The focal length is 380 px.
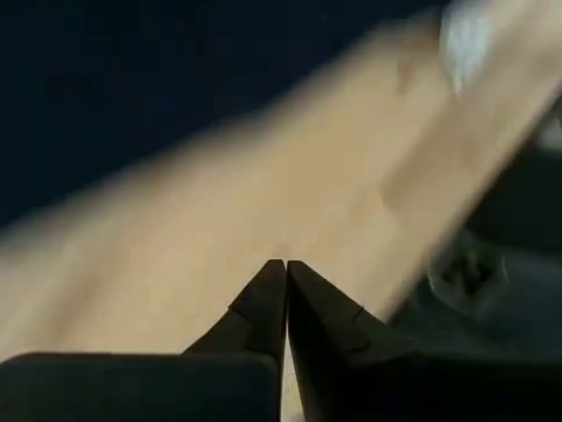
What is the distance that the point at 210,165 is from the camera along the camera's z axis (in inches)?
7.72

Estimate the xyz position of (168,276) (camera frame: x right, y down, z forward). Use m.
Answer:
(-0.063, 0.036, 0.207)

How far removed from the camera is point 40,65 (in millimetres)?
142

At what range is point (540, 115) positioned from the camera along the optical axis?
1.124ft

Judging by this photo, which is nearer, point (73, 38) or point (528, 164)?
point (73, 38)

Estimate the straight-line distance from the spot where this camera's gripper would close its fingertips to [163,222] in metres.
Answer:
0.106

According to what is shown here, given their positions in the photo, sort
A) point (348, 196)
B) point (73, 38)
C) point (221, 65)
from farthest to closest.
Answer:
1. point (348, 196)
2. point (221, 65)
3. point (73, 38)

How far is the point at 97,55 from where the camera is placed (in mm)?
151

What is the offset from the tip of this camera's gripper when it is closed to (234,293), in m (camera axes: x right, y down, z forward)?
(-0.032, 0.032, 0.127)

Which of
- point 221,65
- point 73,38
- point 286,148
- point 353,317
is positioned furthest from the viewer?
point 286,148

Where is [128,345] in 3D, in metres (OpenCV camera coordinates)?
(-0.088, 0.077, 0.210)

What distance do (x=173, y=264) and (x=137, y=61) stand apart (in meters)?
0.105

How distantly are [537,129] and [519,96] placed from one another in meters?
0.051

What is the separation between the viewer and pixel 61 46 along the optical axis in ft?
0.470

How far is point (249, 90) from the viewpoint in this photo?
192 millimetres

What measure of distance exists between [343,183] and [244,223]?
2.88 inches

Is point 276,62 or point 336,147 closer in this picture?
point 276,62

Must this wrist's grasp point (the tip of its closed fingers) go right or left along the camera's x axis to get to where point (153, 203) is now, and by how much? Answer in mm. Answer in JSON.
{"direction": "left", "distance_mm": 67}

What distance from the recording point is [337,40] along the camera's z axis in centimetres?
20.9

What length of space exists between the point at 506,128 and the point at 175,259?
28.6 cm

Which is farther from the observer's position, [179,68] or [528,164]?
[528,164]

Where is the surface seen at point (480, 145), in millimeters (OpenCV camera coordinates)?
(159, -52, 314)

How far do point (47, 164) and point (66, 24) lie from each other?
2.25 inches

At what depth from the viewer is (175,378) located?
33mm

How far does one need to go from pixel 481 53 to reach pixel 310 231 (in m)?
0.174

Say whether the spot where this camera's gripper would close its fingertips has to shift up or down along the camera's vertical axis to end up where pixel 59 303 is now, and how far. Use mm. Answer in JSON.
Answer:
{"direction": "down", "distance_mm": 26}

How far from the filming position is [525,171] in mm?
347
